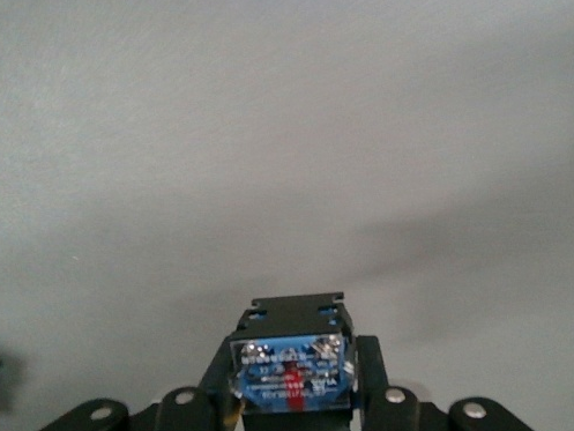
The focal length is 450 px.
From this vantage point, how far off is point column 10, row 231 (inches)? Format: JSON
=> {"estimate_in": 10.0}
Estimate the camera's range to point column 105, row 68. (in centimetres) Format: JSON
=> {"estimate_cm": 22.5}
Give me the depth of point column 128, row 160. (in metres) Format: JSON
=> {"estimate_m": 0.239}
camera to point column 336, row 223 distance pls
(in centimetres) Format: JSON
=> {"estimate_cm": 24.5}
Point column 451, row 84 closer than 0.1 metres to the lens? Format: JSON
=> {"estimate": false}
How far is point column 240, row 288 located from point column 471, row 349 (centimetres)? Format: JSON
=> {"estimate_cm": 14.5}
